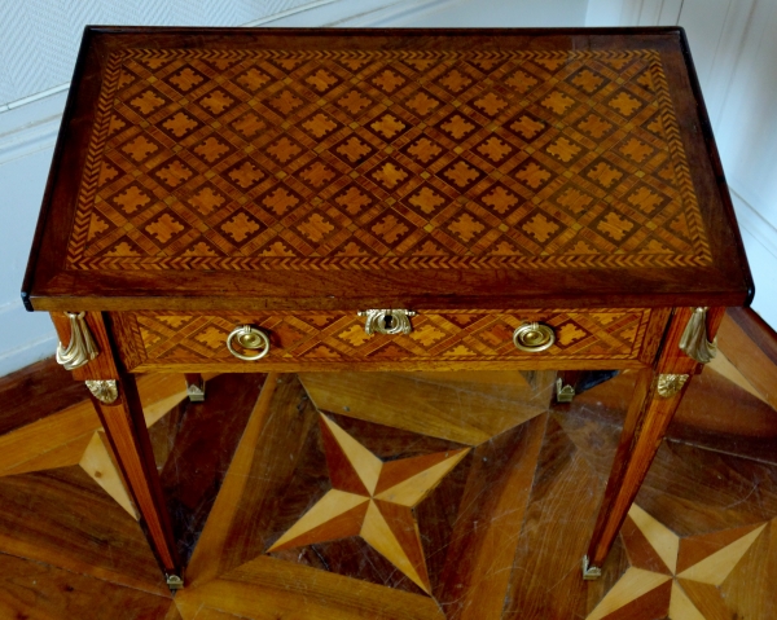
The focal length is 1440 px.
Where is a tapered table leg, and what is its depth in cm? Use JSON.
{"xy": [642, 438], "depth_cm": 141.1}
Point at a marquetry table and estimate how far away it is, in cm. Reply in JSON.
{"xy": [385, 219], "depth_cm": 131.4}
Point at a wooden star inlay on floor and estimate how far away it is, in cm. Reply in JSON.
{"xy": [372, 502], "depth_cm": 169.7}
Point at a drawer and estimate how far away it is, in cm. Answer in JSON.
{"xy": [387, 351], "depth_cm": 133.3}
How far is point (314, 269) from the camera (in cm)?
127.7
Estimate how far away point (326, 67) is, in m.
1.44
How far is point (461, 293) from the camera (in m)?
1.26
